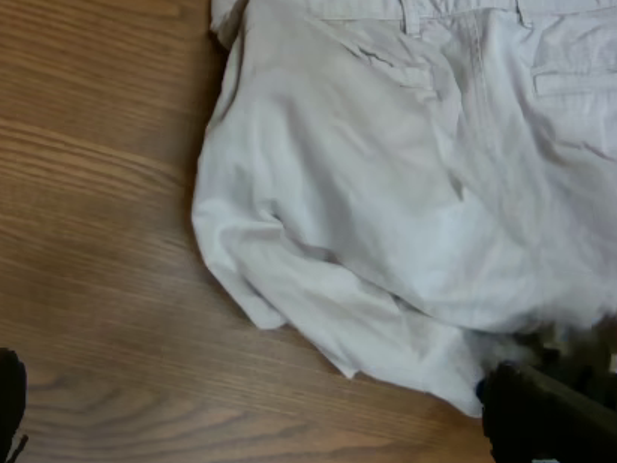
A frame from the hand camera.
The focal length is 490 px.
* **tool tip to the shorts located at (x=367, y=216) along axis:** 8.2 inches.
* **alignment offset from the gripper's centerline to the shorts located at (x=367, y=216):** Right: 2.8 inches, down: 2.8 inches.
